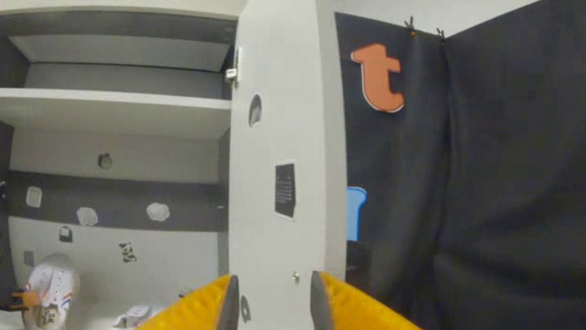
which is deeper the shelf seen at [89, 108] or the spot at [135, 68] spot at [135, 68]
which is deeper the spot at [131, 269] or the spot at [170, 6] spot at [131, 269]
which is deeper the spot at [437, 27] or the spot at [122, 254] spot at [437, 27]
